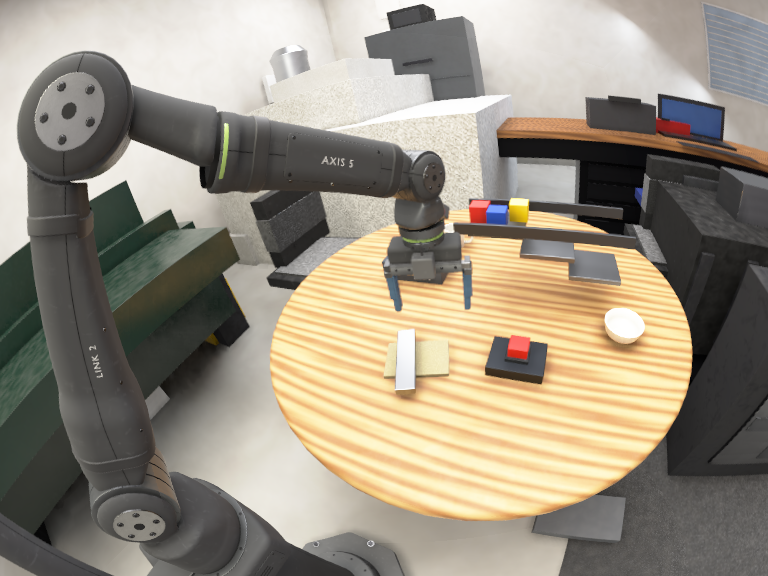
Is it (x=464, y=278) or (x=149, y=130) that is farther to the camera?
(x=464, y=278)

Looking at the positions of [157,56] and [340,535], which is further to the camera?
[157,56]

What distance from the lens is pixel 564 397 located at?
575 millimetres

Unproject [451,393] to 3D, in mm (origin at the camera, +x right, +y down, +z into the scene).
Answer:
(144, 225, 658)

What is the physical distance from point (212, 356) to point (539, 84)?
515.5cm

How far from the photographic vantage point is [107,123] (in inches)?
5.97

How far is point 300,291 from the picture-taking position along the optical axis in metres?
1.128

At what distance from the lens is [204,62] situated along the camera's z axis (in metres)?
2.734

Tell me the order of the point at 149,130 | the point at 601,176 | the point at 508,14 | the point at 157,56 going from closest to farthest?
the point at 149,130
the point at 601,176
the point at 157,56
the point at 508,14

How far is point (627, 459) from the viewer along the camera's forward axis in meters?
0.419

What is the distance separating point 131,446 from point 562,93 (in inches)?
208.76

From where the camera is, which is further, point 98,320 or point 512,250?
point 512,250

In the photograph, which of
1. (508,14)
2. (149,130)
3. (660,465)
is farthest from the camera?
(508,14)

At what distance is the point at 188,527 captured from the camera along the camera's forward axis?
289mm

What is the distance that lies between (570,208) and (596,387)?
462mm

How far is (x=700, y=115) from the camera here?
1501 mm

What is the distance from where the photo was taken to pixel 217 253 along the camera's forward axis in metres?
1.196

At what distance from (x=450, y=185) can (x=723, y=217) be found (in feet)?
4.945

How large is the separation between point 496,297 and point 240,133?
80.3 cm

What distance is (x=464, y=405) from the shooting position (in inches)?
24.64

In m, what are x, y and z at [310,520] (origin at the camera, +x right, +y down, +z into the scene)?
(-0.304, 0.961, 1.082)

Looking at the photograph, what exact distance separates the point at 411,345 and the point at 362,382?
145 millimetres

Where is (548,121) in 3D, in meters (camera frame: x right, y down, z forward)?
(1.448, -1.466, 2.349)
